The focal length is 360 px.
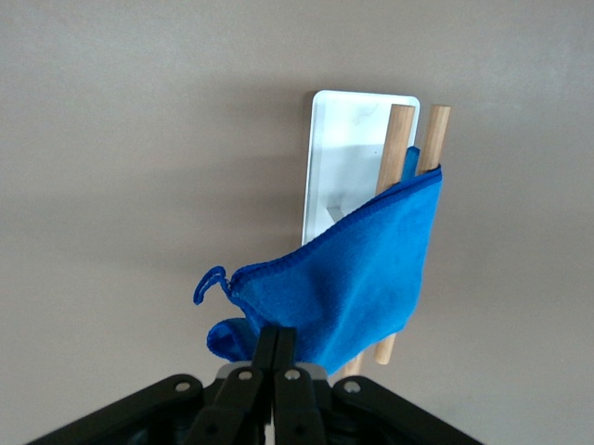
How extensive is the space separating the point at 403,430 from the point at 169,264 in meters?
0.343

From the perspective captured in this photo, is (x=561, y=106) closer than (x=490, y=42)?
No

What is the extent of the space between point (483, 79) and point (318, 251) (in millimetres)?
295

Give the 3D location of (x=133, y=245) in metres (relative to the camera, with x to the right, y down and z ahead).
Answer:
(-0.175, 0.020, 0.376)

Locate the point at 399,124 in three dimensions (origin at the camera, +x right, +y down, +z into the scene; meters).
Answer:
(0.063, -0.064, 0.226)

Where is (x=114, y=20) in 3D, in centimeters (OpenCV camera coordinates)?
(-15.7, -17.4, 30.1)

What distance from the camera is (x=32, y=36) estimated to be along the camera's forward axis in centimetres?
29.7

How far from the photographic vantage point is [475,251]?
1.436ft

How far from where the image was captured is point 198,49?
12.50 inches

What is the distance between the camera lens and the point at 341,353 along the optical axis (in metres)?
0.208

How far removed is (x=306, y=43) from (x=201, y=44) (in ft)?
0.308

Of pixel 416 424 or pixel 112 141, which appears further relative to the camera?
pixel 112 141

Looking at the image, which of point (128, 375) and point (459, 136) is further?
point (128, 375)

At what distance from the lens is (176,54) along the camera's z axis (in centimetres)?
31.6

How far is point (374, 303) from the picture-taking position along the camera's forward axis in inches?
9.77

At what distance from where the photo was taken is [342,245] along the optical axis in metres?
0.195

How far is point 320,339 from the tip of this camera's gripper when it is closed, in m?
0.023

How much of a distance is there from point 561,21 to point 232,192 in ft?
1.199

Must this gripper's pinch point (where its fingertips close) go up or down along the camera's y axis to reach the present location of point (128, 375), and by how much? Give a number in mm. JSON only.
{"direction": "down", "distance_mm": 119}

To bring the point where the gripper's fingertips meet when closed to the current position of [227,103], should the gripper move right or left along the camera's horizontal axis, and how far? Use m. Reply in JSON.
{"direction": "left", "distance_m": 0.057}

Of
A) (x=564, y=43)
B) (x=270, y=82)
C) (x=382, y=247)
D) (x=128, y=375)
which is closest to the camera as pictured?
(x=382, y=247)

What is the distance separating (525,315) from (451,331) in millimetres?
108

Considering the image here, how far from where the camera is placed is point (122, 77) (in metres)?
0.317

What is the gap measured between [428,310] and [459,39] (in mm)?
311

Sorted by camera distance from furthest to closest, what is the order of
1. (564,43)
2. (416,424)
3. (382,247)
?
(564,43)
(382,247)
(416,424)

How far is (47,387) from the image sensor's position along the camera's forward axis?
42.6 cm

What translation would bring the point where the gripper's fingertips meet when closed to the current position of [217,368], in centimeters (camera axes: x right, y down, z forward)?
(-9.3, 11.7, 28.6)
